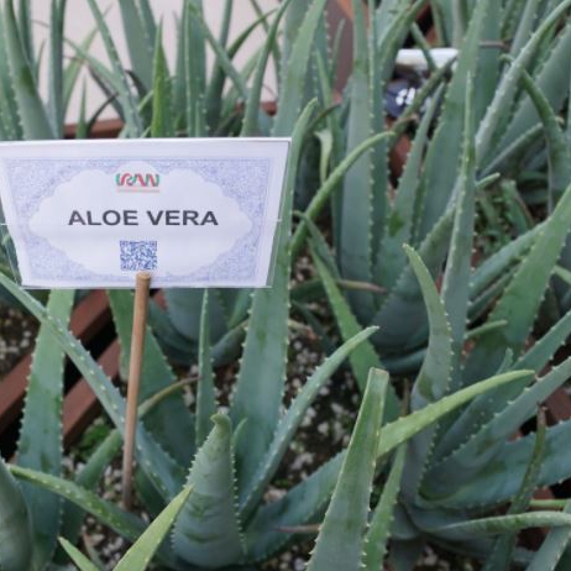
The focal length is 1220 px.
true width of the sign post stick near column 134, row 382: 9 mm
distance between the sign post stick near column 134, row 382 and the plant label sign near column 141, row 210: 139 mm
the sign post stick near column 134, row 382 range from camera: 874 mm
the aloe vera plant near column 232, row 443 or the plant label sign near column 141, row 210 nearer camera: the plant label sign
